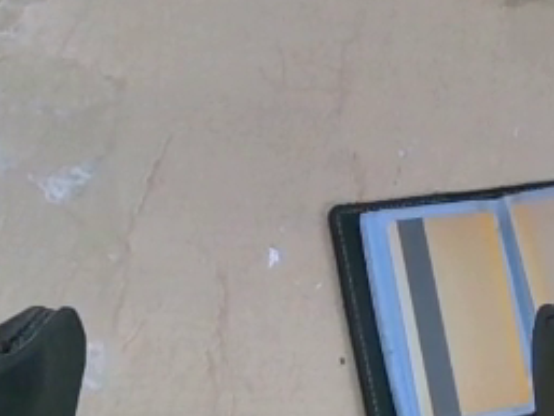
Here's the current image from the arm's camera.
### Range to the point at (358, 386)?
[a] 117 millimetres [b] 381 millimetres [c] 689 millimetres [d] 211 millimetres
[b]

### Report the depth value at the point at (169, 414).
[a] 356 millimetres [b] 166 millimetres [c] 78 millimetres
[a]

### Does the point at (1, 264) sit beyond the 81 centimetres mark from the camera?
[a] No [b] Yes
[a]

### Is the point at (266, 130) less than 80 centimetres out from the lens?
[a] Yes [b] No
[a]

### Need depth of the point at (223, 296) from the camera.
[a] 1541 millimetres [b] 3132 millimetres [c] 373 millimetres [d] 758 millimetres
[c]

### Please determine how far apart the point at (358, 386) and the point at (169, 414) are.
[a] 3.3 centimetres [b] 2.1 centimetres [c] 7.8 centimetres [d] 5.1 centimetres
[c]

